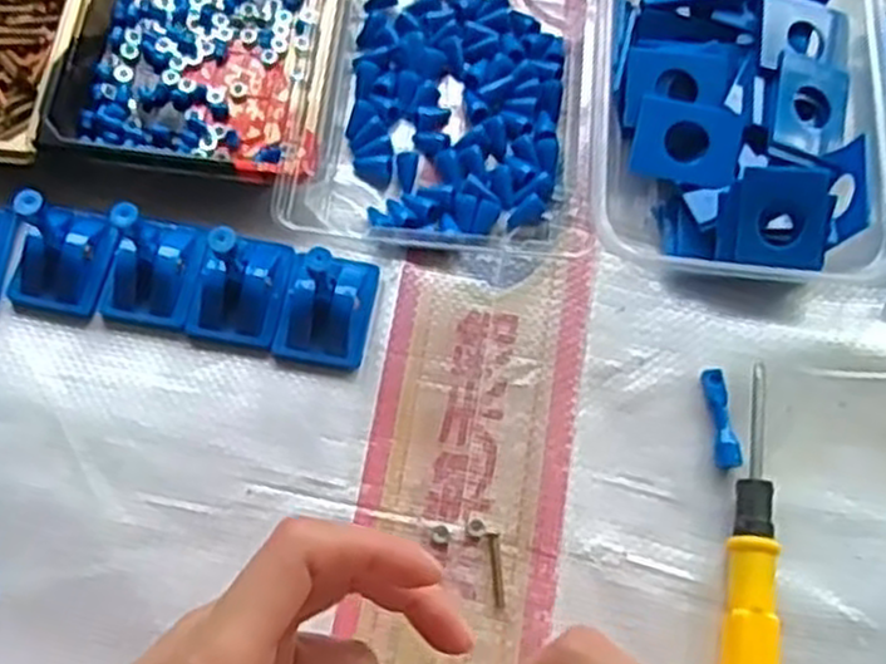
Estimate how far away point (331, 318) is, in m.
0.35
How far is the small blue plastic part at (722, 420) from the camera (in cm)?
35.8
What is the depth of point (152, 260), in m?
0.36
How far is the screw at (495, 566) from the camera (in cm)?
33.9
